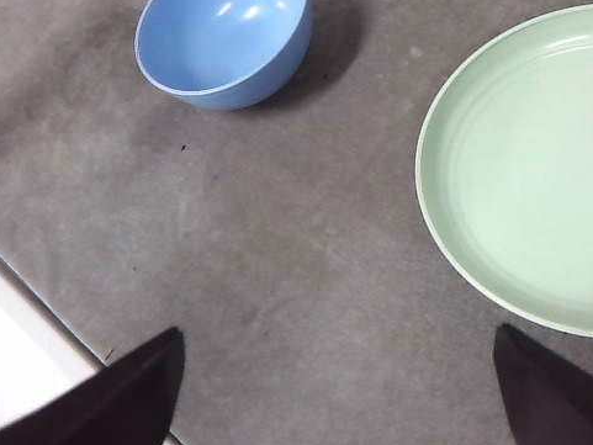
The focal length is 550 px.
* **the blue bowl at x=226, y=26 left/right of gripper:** left
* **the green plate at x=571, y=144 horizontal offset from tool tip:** 14 centimeters right
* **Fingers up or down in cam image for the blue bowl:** up
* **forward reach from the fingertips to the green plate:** 22 centimeters
